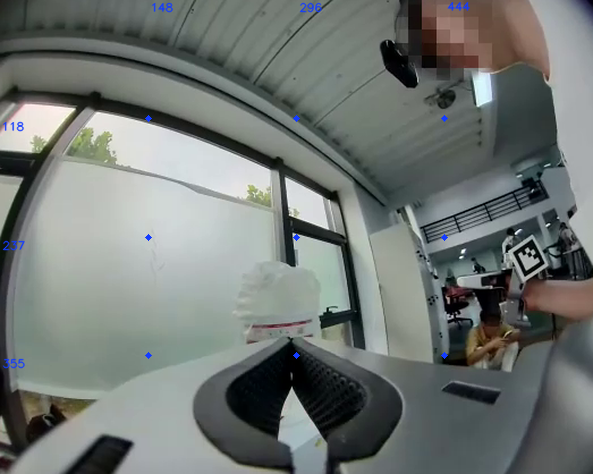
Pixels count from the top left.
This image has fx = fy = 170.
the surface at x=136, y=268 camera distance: 65 cm
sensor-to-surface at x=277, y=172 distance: 156 cm
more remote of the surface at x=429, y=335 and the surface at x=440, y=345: the surface at x=440, y=345
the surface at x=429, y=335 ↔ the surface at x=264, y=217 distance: 172 cm
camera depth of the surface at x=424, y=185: 248 cm
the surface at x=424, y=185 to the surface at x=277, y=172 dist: 249 cm
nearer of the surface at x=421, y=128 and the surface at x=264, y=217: the surface at x=264, y=217
